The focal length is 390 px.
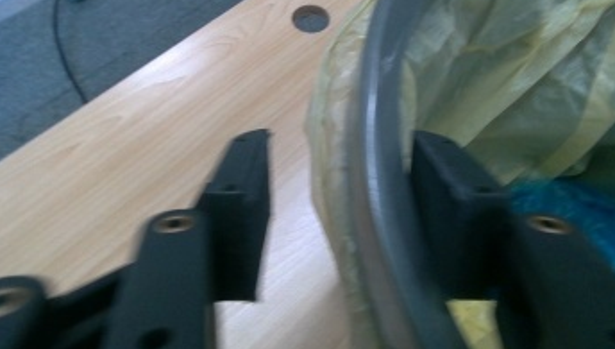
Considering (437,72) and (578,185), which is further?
(578,185)

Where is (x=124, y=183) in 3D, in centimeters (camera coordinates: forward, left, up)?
(40.1, 18.7, -0.9)

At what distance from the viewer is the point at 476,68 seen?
183 millimetres

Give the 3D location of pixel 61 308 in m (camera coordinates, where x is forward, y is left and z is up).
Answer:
(0.068, 0.043, -0.023)

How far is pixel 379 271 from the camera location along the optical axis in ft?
0.280

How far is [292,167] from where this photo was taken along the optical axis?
409mm

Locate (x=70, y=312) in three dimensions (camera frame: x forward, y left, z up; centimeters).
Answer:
(6.9, 4.2, -2.4)

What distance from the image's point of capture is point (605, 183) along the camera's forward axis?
0.255m

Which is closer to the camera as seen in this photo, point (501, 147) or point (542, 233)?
point (542, 233)

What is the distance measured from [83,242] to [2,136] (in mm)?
1020

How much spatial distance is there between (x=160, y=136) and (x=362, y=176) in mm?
375

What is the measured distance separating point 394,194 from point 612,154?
237 millimetres

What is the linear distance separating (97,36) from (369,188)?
4.824 ft

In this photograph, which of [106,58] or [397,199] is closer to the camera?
[397,199]

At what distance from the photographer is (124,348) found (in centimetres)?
5.2

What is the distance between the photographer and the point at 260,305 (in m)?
0.352

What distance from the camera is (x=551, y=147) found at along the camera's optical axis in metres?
0.216

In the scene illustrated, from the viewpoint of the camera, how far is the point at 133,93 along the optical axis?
447 millimetres

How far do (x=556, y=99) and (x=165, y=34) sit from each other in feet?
4.382

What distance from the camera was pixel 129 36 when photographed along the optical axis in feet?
4.255

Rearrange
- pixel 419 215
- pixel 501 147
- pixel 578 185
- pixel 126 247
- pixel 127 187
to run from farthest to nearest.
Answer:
1. pixel 127 187
2. pixel 126 247
3. pixel 578 185
4. pixel 501 147
5. pixel 419 215

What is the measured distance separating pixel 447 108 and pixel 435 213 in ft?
0.396

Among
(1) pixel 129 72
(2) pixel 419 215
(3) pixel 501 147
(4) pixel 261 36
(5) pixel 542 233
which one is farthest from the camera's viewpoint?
(1) pixel 129 72
